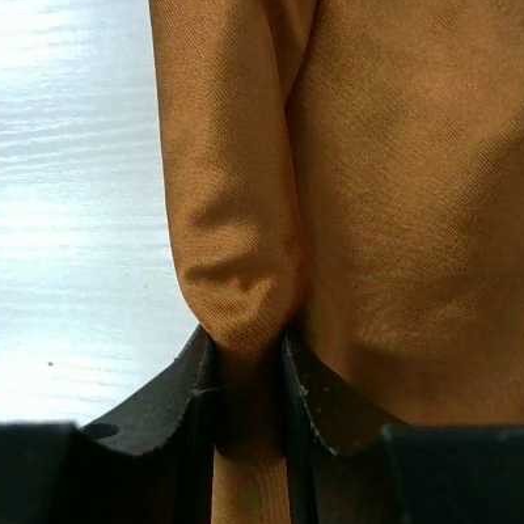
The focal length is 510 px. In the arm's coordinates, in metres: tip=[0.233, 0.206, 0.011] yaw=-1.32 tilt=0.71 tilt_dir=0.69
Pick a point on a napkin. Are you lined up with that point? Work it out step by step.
Napkin: pixel (239, 280)
Going straight down, the gripper lands at: (249, 339)
Offset right in the image ≈ 0.004 m
Offset up in the image ≈ 0.023 m
Image right, in the arm's axes = (cos(yaw), sin(yaw)) = (cos(-1.32), sin(-1.32)) = (0.248, -0.969)
Image up, in the arm's axes = (-sin(yaw), cos(yaw)) = (0.969, 0.248)
Move = offset right × image right + offset up × image up = 0.004 × (0.248, -0.969) + 0.023 × (0.969, 0.248) = (0.023, 0.002) m
New position = tip + move = (0.233, 0.206) + (0.023, 0.002) = (0.256, 0.208) m
Length of the move = √(0.023² + 0.002²) = 0.023 m
Lined up (within 0.02 m)? 0.023 ≥ 0.02, so no
